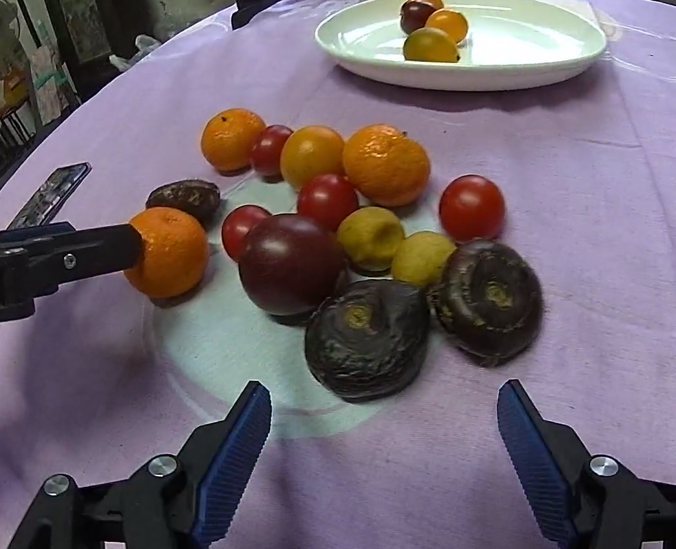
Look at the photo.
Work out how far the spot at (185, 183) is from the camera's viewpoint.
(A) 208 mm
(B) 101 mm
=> A
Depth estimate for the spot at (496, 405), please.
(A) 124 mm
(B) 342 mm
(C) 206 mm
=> A
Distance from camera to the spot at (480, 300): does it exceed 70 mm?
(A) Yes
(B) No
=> A
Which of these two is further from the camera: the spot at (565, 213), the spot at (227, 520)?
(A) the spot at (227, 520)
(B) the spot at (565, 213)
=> B
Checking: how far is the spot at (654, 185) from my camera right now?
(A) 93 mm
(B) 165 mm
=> B
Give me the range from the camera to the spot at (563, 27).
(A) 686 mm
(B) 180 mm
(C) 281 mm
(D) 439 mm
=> C
